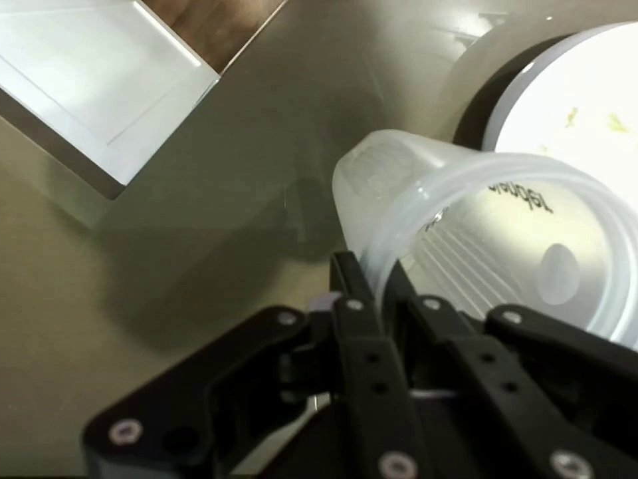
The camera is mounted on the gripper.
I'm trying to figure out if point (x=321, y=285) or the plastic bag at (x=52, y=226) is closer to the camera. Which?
I can't spot any plastic bag.
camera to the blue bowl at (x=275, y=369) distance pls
I can't answer that: there isn't a blue bowl in the photo.
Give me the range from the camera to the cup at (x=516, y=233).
Its depth is about 22 centimetres.
